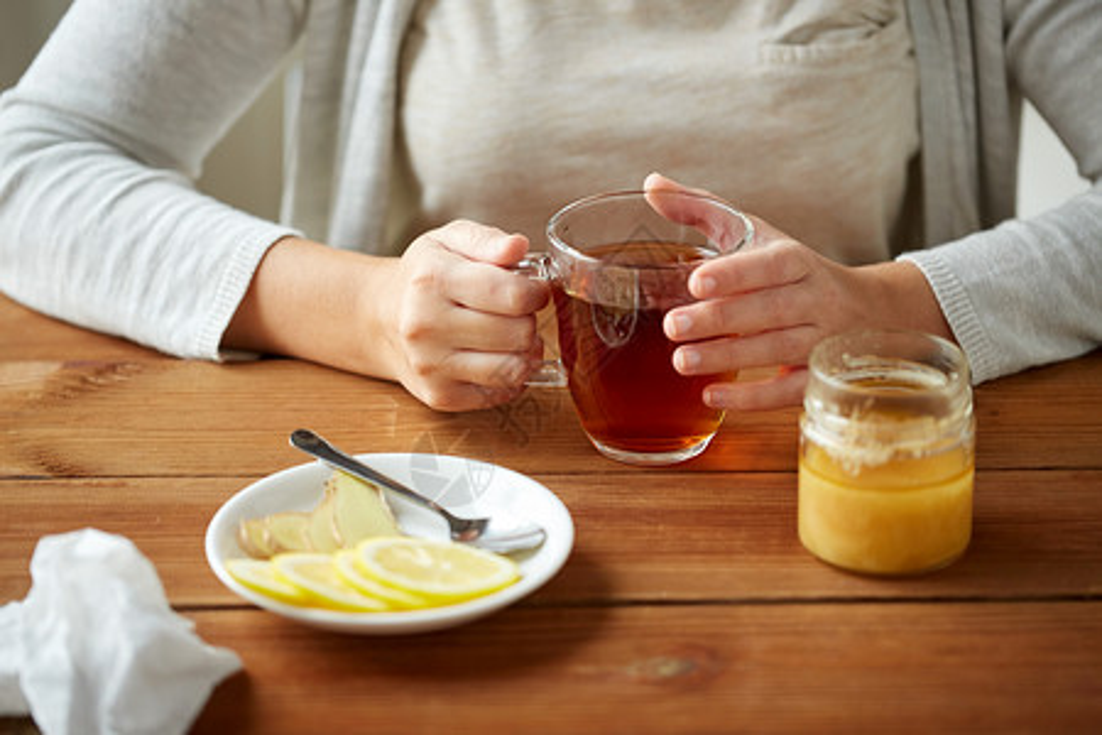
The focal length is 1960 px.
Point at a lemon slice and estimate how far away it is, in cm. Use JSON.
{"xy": [434, 569], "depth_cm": 75.0}
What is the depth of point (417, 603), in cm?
73.7
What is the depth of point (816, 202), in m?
1.12
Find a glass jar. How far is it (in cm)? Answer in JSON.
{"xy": [887, 454], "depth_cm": 76.2}
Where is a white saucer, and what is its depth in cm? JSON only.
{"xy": [417, 523], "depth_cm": 81.9}
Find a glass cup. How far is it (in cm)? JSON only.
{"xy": [628, 317], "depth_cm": 83.6}
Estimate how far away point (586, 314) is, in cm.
84.4
